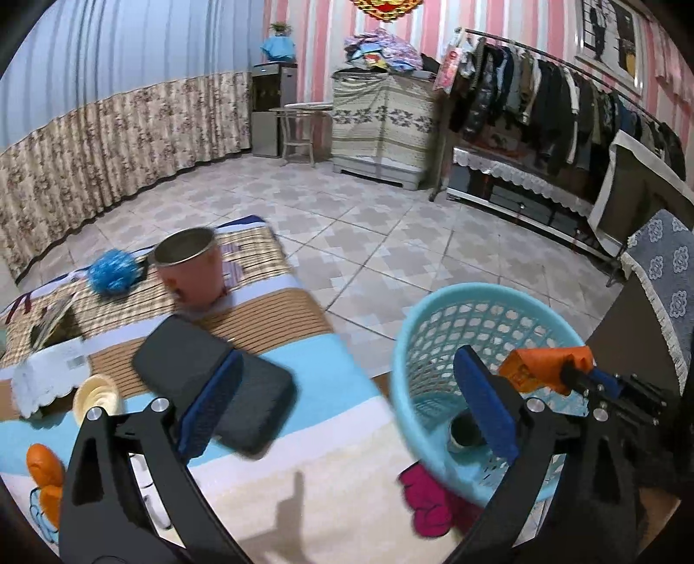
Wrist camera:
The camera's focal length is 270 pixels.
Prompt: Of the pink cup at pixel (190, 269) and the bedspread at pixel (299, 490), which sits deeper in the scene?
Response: pink cup

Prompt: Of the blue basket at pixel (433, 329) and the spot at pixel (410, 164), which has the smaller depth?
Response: blue basket at pixel (433, 329)

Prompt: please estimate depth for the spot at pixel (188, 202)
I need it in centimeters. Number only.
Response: 160.1

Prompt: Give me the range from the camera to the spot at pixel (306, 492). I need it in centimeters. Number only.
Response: 13.7

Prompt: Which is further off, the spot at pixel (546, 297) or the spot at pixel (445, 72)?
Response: spot at pixel (445, 72)

